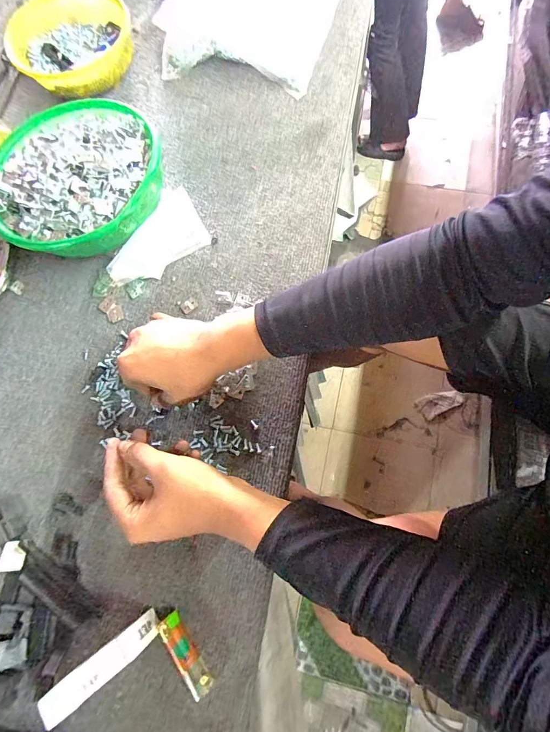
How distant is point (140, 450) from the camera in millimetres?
350

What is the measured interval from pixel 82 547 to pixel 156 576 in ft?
0.29

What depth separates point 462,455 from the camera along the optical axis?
1361mm

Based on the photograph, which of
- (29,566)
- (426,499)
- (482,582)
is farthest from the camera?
(426,499)

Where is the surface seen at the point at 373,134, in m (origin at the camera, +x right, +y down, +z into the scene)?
(0.479, -1.119, 1.626)

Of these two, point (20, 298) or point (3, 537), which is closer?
point (3, 537)

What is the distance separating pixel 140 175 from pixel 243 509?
422 millimetres

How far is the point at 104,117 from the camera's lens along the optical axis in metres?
0.47

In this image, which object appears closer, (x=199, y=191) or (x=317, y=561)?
(x=317, y=561)

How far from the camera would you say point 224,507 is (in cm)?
32.0

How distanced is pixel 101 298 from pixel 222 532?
0.36 meters

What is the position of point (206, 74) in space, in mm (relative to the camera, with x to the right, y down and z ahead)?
(-110, -485, 577)

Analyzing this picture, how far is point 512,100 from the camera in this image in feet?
5.38

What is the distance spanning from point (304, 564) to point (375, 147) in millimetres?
1902

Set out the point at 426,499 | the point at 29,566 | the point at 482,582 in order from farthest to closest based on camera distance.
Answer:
the point at 426,499 > the point at 29,566 > the point at 482,582

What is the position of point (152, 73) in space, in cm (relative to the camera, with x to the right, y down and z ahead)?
(-20.1, -49.0, 58.7)

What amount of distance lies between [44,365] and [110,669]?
13.54 inches

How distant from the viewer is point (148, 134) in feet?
1.56

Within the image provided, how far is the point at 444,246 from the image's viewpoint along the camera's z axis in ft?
0.95

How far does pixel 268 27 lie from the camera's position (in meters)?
1.30

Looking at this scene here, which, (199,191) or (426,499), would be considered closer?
(199,191)

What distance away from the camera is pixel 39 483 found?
0.46 metres

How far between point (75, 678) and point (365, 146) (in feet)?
6.63
